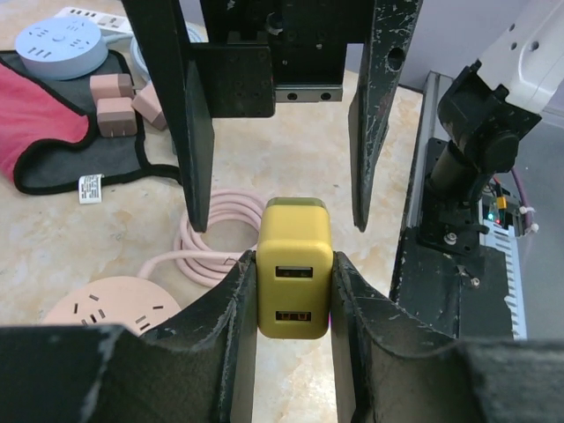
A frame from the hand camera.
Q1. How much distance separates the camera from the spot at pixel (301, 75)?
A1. 21.3 cm

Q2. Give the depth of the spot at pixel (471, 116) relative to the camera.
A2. 36.3 cm

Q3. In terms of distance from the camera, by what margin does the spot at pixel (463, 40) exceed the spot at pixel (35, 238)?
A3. 27.0 cm

